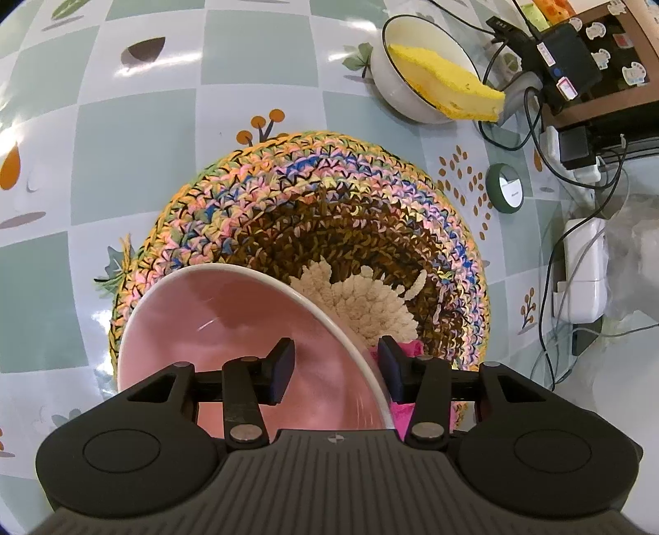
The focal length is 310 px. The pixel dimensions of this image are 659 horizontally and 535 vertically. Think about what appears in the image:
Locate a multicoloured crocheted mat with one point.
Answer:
[288,185]

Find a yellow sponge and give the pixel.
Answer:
(445, 82)

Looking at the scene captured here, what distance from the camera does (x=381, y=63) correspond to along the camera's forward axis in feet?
0.683

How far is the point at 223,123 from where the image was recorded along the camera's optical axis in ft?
0.666

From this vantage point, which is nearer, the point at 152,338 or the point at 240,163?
the point at 152,338

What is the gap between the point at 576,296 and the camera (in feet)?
1.103

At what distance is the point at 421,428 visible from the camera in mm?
61

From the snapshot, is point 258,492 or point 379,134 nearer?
point 258,492

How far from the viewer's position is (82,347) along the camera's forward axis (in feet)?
0.515

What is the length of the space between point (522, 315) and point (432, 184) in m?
0.216

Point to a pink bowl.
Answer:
(231, 313)

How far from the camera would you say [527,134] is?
349mm

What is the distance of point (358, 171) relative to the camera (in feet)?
0.800

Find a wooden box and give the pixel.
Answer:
(597,62)

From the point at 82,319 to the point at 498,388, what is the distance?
23.9 centimetres

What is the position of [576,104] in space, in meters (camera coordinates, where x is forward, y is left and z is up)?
(0.330, -0.381, 0.266)

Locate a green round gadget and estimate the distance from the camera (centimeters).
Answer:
[505,189], 31.0 centimeters

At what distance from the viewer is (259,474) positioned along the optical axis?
47 millimetres

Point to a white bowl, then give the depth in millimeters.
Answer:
[396, 82], 210 millimeters

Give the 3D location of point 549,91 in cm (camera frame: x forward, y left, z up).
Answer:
(28.3, -27.7, 23.5)

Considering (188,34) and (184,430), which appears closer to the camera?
(184,430)

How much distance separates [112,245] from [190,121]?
0.106m

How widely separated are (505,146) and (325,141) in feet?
0.884
